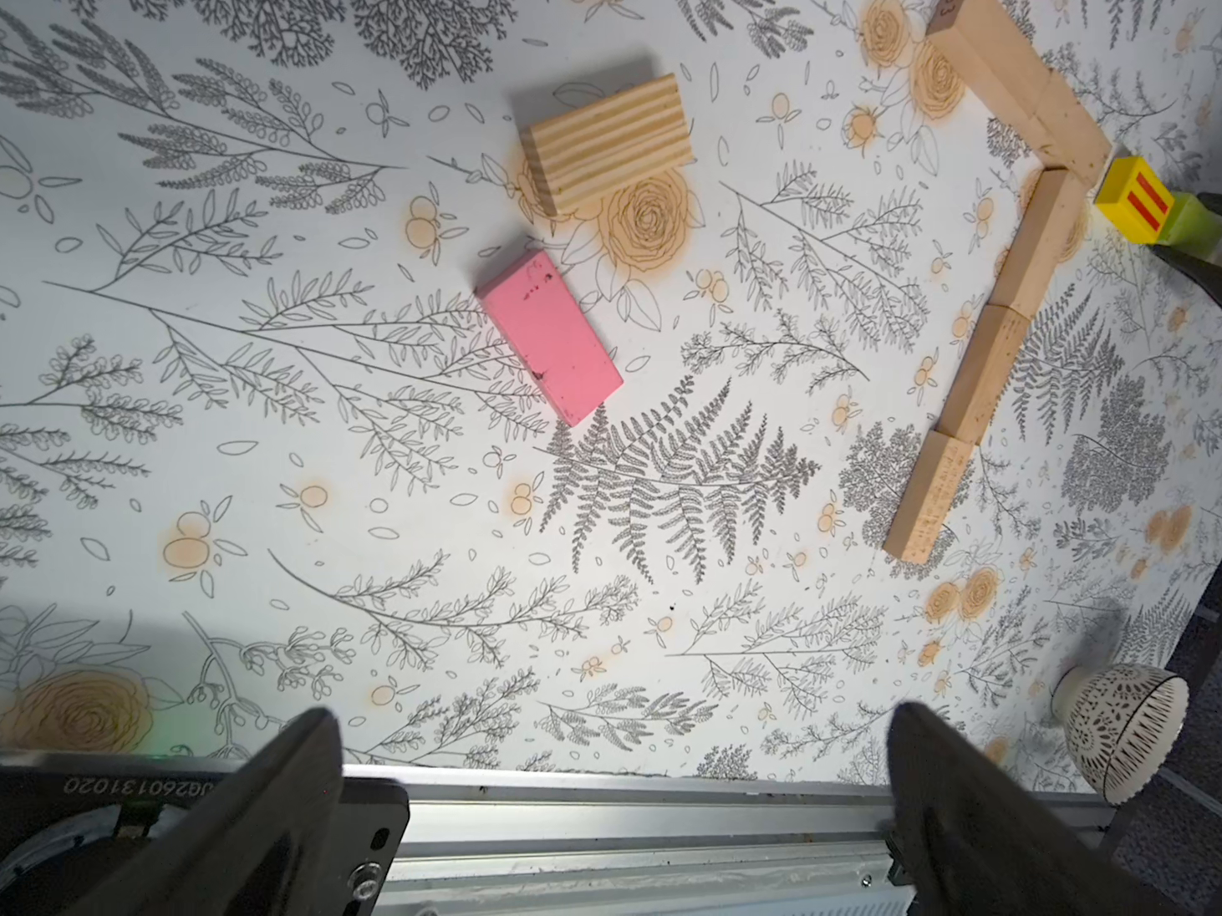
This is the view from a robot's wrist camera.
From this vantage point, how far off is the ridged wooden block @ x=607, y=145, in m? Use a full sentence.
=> Seen from the camera, the ridged wooden block @ x=607, y=145 lies at a depth of 0.20 m.
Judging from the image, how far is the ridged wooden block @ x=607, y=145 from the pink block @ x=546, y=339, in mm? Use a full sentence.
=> Measured point to point, the ridged wooden block @ x=607, y=145 and the pink block @ x=546, y=339 are 69 mm apart.
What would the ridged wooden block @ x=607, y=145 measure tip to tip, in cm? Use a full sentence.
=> The actual length of the ridged wooden block @ x=607, y=145 is close to 6 cm.
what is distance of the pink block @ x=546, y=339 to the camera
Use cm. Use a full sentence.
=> From the viewpoint of this photo, the pink block @ x=546, y=339 is 21 cm away.
